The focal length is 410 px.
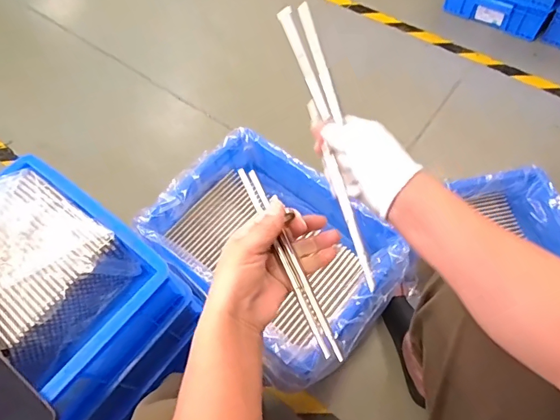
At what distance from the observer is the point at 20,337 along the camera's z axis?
1.654 feet

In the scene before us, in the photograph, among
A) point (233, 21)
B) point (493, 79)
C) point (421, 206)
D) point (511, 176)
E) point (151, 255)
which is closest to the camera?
point (421, 206)

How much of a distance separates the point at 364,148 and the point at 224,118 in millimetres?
904

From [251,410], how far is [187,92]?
1076mm

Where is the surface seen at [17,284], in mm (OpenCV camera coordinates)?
(-333, 94, 531)

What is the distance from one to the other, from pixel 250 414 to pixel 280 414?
19.85 inches

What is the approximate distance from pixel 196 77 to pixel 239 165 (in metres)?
0.503

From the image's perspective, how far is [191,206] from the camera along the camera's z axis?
80.6 centimetres

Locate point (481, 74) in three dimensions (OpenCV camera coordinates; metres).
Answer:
(0.571, -0.385, 1.153)

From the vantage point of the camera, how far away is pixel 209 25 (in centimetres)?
131.6

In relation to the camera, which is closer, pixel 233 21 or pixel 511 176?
pixel 511 176

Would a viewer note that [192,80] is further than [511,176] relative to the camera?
Yes

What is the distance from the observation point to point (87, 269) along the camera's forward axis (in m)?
0.525

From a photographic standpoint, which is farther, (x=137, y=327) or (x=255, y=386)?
(x=137, y=327)

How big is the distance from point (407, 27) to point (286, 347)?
3.438ft

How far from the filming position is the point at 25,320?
50.9cm

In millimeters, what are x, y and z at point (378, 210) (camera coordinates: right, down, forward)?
(98, 1, 407)

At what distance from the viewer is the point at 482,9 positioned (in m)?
1.178

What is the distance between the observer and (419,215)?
38.5 cm

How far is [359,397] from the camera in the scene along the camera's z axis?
80.6cm

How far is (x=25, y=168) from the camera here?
1.952 feet

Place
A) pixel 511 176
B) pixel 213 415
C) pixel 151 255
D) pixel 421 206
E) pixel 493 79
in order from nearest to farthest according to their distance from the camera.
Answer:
pixel 213 415
pixel 421 206
pixel 151 255
pixel 511 176
pixel 493 79

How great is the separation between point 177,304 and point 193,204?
0.857 ft
